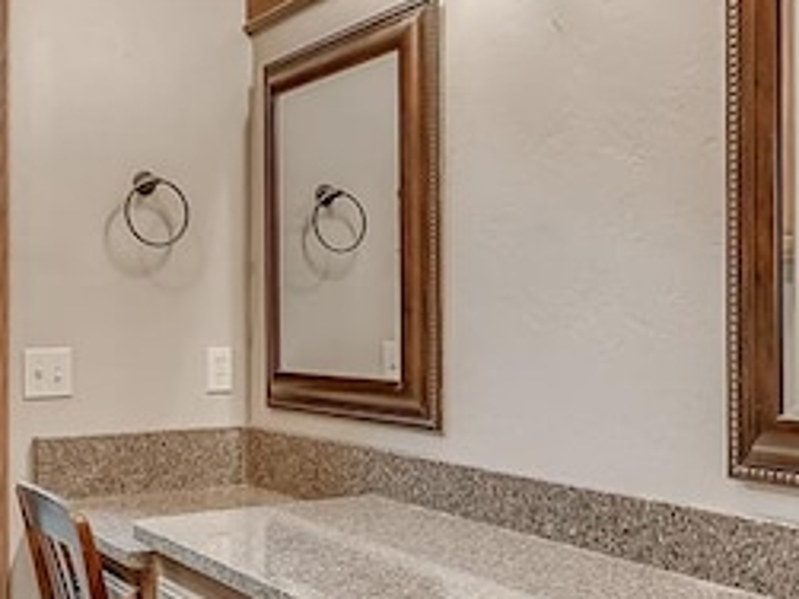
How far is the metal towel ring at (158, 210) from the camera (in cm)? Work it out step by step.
Edges: (154, 172), (154, 251)
Physical size: about 19.7 cm
Size in pixels = 251 - 172 = 79 px
Focal length: about 1070 px
Distance = focal length * physical size / size in pixels = 1070 * 19.7 / 79 = 266.8 cm
